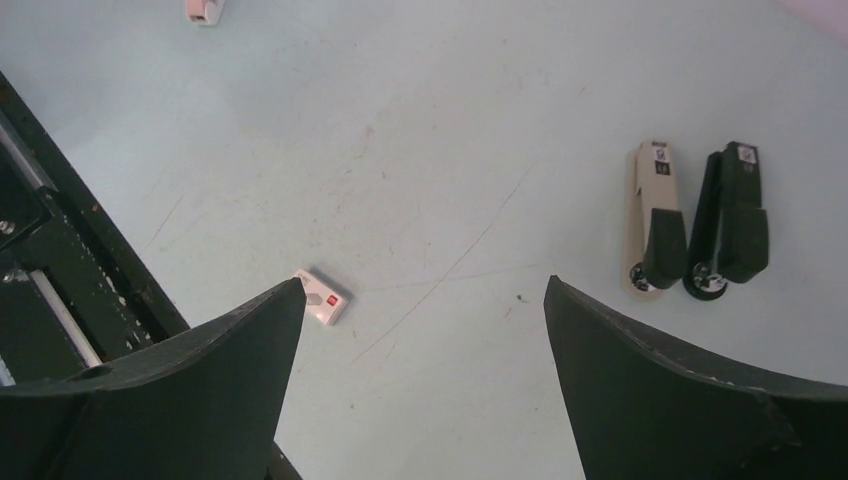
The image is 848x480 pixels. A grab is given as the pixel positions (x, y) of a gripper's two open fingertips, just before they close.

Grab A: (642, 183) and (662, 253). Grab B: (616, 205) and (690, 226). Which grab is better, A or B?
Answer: B

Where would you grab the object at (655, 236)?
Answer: [[616, 213], [688, 220]]

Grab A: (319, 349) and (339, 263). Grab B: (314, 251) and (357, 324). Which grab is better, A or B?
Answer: A

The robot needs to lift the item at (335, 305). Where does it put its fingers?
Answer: [[302, 337], [350, 271]]

